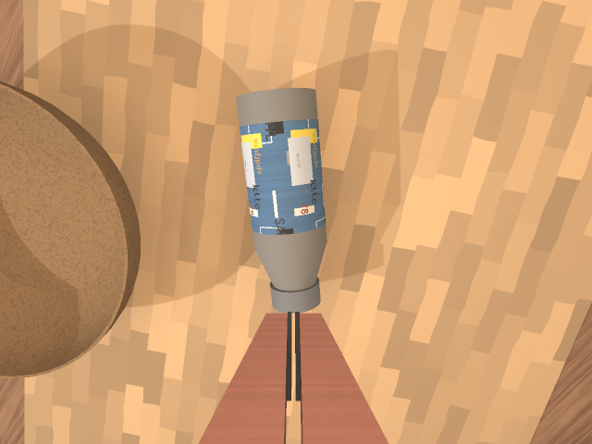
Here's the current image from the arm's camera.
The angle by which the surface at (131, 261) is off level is 87°.
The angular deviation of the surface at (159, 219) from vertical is 90°.
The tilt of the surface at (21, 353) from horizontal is 72°.
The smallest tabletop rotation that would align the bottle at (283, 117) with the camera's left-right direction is 85°.
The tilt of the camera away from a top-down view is 14°.
